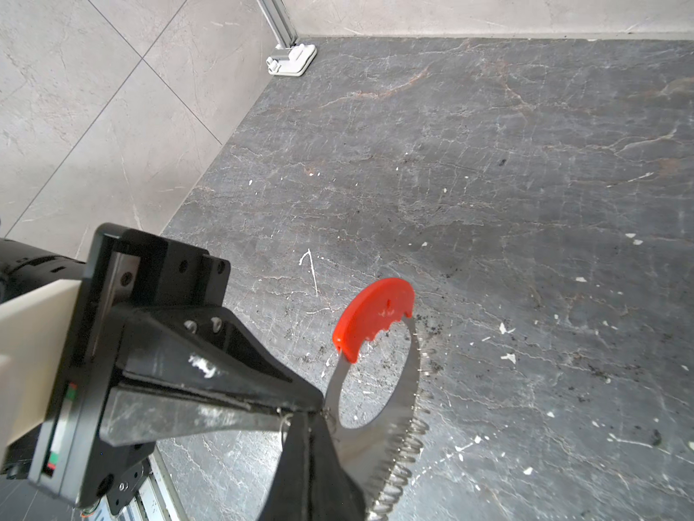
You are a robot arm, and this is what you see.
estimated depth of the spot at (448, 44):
17.9 in.
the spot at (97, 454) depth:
3.9 in.
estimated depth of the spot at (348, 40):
22.1 in.
